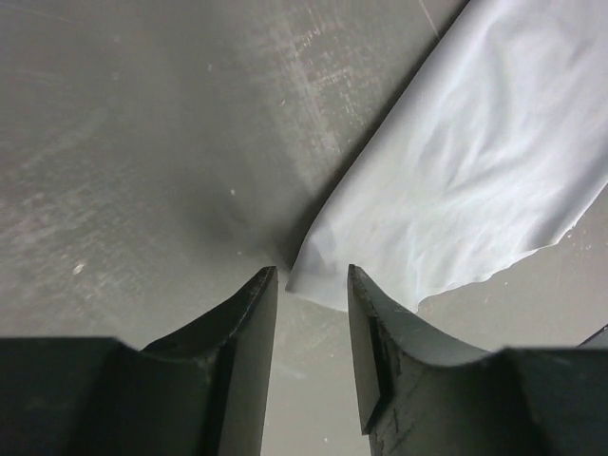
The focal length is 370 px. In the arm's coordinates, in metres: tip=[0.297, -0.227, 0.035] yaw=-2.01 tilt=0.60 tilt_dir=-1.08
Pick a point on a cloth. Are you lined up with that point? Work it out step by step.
Cloth: pixel (484, 163)
Where the gripper would land if lowered straight down: (296, 258)
Offset right in the picture ≈ 0.103 m
Offset up in the picture ≈ 0.032 m
Picture right, in the arm's axes = (cos(yaw), sin(yaw)) = (cos(-2.01), sin(-2.01)) = (-0.425, -0.905)
Picture up, in the arm's axes = (-sin(yaw), cos(yaw)) = (0.905, -0.425)
Move = offset right * picture right + offset up * picture up = 0.103 * (-0.425, -0.905) + 0.032 * (0.905, -0.425) = (-0.015, -0.107) m
New position = tip + move = (0.297, -0.227) + (-0.015, -0.107) = (0.282, -0.334) m
Distance to move = sqrt((-0.015)^2 + (-0.107)^2) = 0.108 m
Lined up (within 0.02 m)? 0.108 >= 0.02, so no
